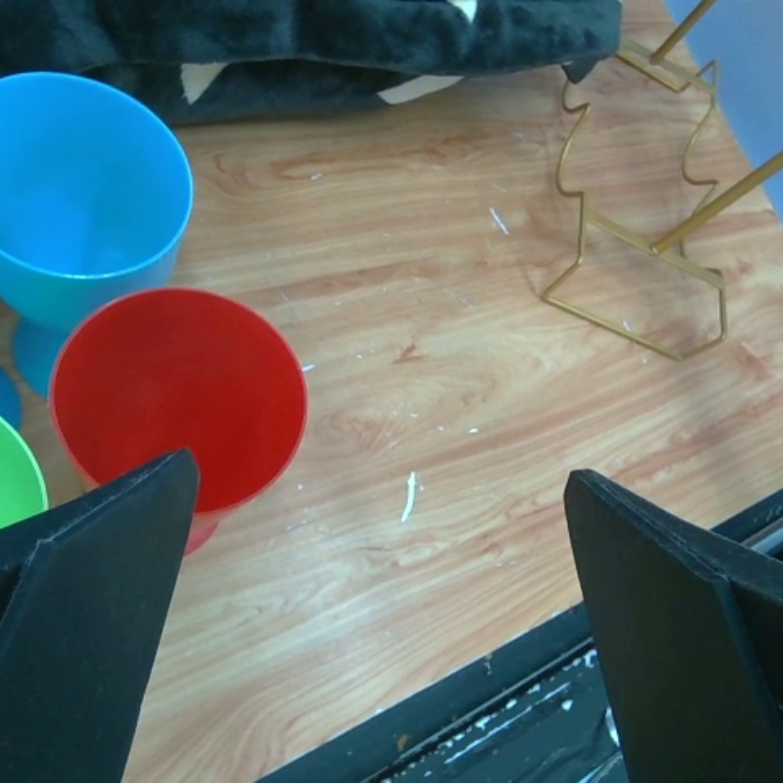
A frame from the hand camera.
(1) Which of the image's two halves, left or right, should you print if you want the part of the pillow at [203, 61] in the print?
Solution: left
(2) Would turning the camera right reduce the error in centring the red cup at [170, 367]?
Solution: no
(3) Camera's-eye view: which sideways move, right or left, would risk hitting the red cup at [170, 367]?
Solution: left
